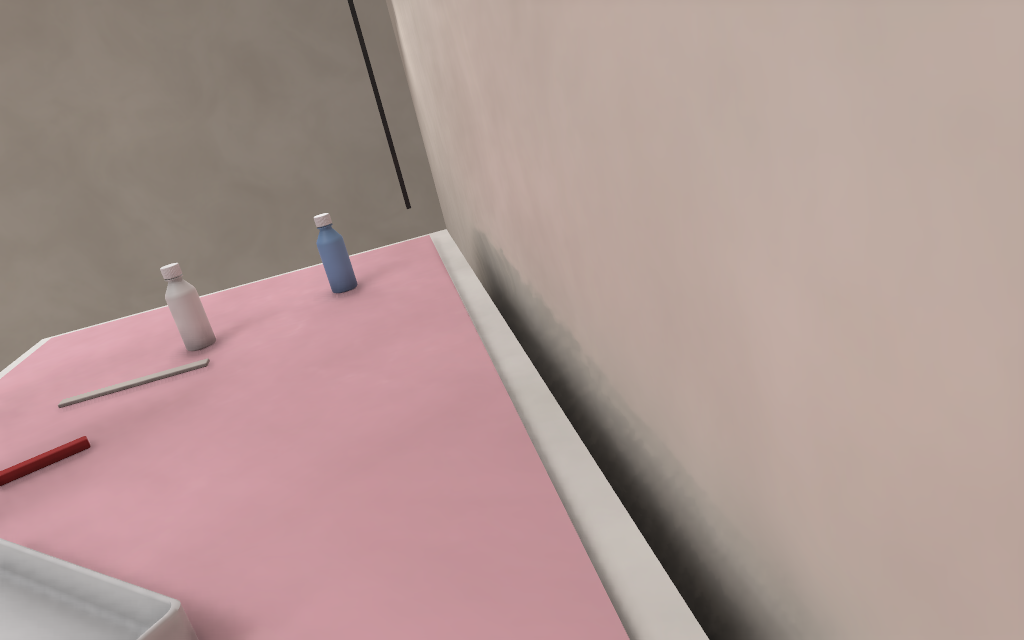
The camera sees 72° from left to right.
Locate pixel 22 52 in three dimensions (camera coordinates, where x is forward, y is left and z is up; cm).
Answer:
(311.6, 214.5, 117.2)

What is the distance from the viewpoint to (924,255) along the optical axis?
0.694 feet

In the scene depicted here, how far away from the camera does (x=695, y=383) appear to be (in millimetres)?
435

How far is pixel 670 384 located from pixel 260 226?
3381 mm

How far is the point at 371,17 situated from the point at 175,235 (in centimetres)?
141.4

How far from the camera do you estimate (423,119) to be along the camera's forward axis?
6.299ft

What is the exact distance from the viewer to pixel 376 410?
0.722 metres

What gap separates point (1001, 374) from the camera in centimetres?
19.5

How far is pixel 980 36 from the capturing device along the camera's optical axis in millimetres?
172

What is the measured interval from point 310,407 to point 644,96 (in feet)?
1.724

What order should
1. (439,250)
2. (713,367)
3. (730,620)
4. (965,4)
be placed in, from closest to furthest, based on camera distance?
(965,4)
(713,367)
(730,620)
(439,250)

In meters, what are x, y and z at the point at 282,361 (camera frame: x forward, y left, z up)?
(0.929, 0.300, -0.054)

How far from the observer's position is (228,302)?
130.3 centimetres

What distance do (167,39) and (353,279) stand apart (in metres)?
2.688

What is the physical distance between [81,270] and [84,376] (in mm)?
2779

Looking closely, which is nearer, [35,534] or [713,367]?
[713,367]

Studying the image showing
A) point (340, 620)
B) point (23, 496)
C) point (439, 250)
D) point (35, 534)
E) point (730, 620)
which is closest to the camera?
point (340, 620)

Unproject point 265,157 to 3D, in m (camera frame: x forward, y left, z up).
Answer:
(3.445, 1.194, 0.787)

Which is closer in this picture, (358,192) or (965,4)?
(965,4)

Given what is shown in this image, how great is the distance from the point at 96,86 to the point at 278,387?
10.085ft

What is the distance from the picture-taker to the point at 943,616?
0.254 meters

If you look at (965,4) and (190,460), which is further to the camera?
(190,460)

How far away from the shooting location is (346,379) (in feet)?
2.687
